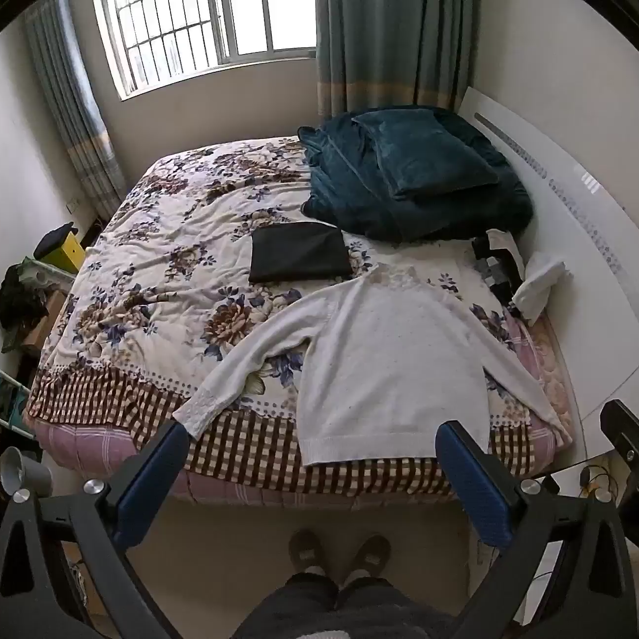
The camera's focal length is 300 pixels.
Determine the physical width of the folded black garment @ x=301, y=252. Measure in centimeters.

Best guess: 30.0 centimeters.

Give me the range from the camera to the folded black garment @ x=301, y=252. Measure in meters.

Close to 0.902 meters.

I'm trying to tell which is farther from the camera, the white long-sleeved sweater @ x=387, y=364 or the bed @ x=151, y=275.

The bed.

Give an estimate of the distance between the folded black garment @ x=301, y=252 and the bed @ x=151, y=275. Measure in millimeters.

Estimated: 517 millimeters.

